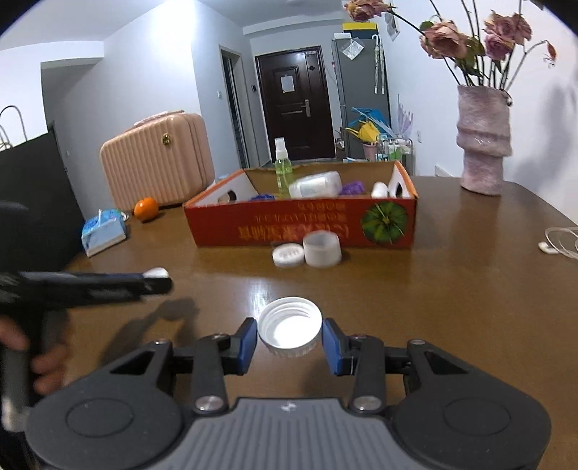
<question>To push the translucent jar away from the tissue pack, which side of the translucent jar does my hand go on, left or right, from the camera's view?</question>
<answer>Left</answer>
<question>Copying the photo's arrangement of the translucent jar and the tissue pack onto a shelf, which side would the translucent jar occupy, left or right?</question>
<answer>Right</answer>
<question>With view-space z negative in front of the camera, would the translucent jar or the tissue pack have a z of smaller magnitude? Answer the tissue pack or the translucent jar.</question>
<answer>The translucent jar</answer>
